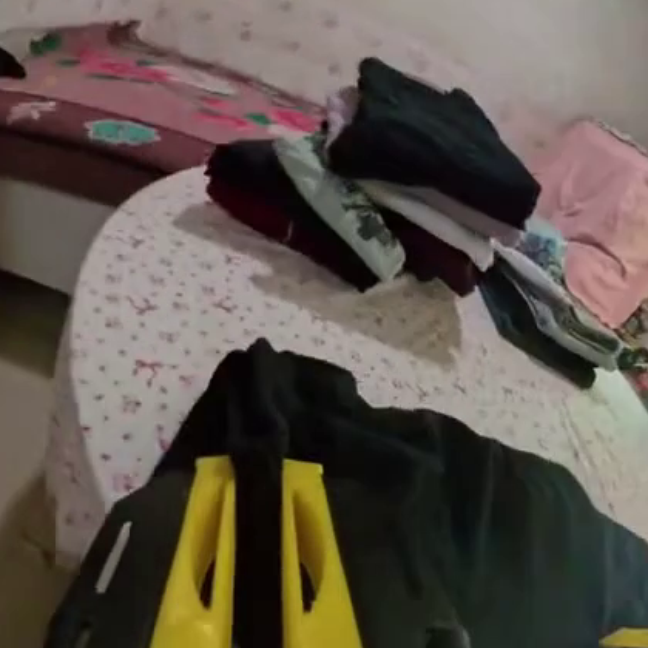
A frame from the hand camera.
**Seen from the camera, which is farther off, the spot at 403,270 or the spot at 111,304? Reply in plain English.**
Measured from the camera, the farther of the spot at 403,270 and the spot at 111,304 is the spot at 403,270.

**From the camera's point of view, which is nearer: the spot at 411,269 or the spot at 400,110? Reply in plain English.**
Of the two, the spot at 411,269 and the spot at 400,110, the one nearest the camera is the spot at 400,110.

**the depth at the spot at 199,118? Reply in plain English.**
The camera's distance to the spot at 199,118 comes out to 1.452 m.

**Tell me the distance between the camera and the spot at 25,449. Reply in plain English.**
The range from the camera to the spot at 25,449 is 1.037 m.

**the depth at the spot at 471,323? Reply in plain English.**
The spot at 471,323 appears at a camera distance of 0.851 m.

